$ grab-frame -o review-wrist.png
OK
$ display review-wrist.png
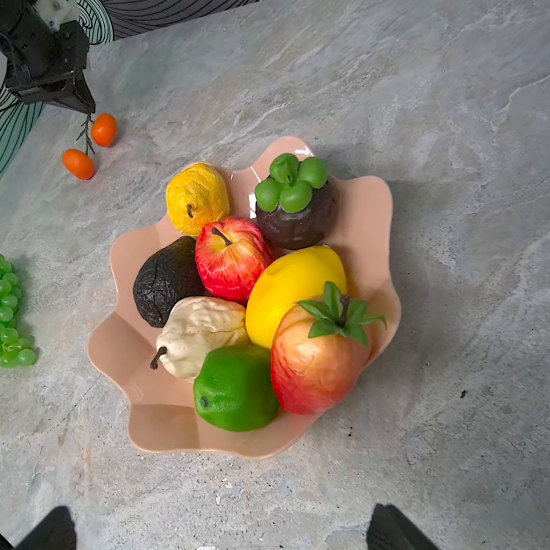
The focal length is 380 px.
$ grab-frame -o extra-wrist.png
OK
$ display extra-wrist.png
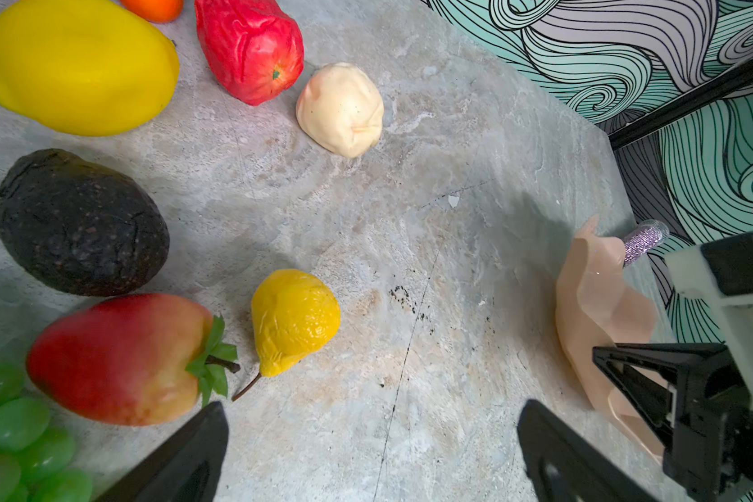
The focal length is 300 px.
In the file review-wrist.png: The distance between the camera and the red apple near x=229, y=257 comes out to 11.1 in.
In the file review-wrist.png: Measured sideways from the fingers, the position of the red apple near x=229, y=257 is 0.4 in right.
